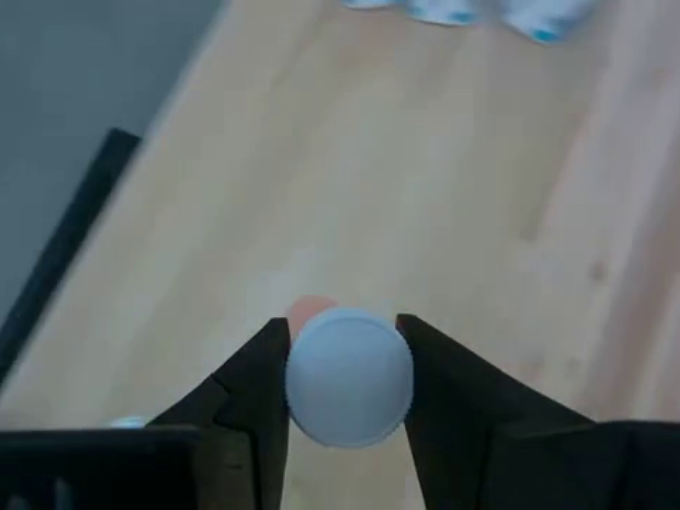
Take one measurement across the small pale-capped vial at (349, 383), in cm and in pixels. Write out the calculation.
Real span ~ 2.8 cm
Edge pixels: (349, 308), (349, 446)
Apparent span = 446 - 308 = 138 px
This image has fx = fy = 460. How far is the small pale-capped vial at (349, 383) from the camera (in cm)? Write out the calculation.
Depth = focal length * real span / apparent span = 460 * 2.8 / 138 = 9.3 cm
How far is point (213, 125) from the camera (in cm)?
24.8
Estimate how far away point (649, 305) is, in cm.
34.7
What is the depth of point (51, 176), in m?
1.197
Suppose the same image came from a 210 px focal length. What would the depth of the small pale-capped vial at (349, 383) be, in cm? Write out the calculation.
Depth = focal length * real span / apparent span = 210 * 2.8 / 138 = 4.3 cm
